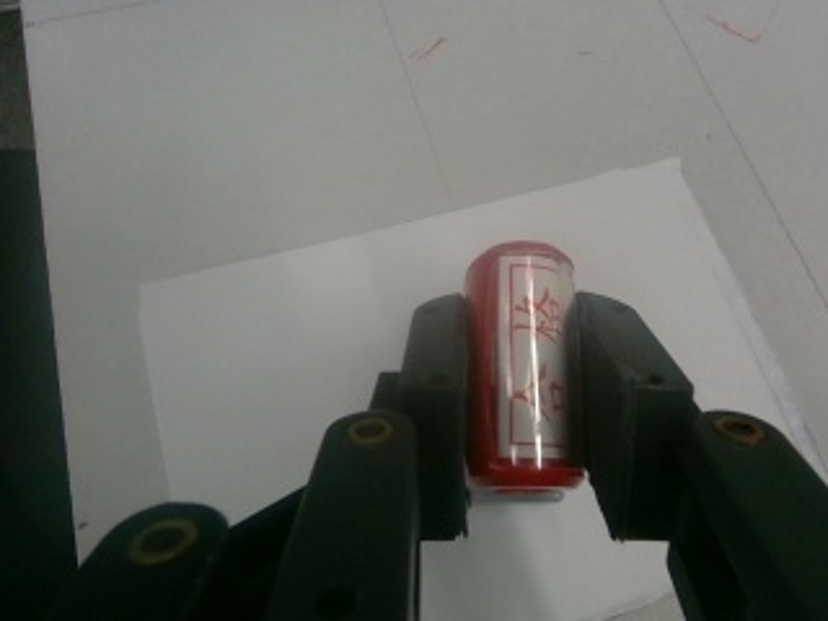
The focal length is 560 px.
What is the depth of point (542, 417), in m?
0.087
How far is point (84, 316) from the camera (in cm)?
14.2
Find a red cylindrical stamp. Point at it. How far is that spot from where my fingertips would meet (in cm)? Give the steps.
Where the fingertips would meet: at (514, 342), depth ≈ 11.2 cm
Red cylindrical stamp: at (521, 272), depth ≈ 9.5 cm
Ahead = object depth − fingertip depth = 9.5 − 11.2 = -1.7 cm
Right of the fingertips ≈ 0.0 cm
Down from the fingertips ≈ -1.3 cm
Total distance = √(ahead² + right² + down²) = √((-1.7)² + 0.0² + (-1.3)²) = 2.1 cm
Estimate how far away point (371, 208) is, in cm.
15.7
